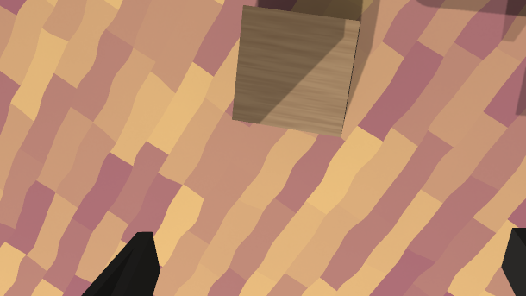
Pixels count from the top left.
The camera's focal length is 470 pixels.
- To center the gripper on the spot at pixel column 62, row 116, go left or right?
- The spot at pixel column 62, row 116? left.
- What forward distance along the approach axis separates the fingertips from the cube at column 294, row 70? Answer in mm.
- Around 35 mm forward.
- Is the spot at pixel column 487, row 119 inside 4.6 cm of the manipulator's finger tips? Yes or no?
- no
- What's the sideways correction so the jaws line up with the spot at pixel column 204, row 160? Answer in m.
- Should be 0.046 m left.
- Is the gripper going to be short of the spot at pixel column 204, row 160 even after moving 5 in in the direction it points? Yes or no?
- no
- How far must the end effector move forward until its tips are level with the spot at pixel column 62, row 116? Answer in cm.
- Approx. 7.7 cm.
